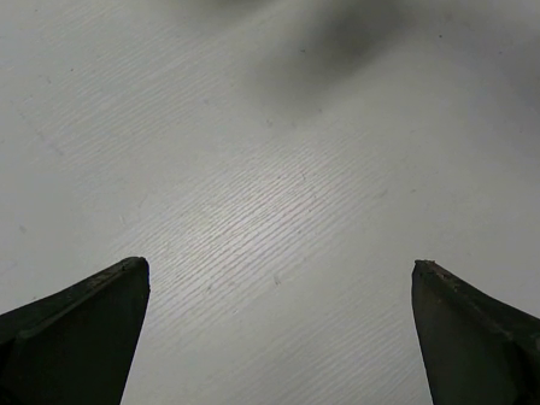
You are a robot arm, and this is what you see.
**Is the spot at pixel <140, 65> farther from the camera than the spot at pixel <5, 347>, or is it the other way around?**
the spot at pixel <140, 65>

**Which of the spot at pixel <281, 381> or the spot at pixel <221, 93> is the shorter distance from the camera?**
the spot at pixel <281, 381>

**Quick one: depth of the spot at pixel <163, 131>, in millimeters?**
approx. 374 mm

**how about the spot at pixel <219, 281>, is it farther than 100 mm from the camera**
yep

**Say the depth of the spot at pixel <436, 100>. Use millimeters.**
approx. 378 mm

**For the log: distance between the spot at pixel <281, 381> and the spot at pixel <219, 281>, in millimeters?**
approx. 82 mm

